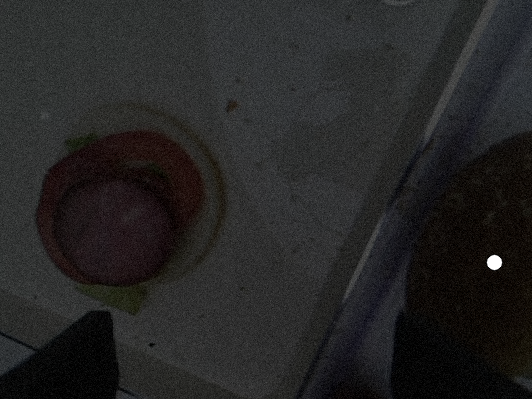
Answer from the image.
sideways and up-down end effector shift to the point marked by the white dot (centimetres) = right 7.2, then up 1.0
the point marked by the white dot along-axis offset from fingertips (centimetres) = 2.8
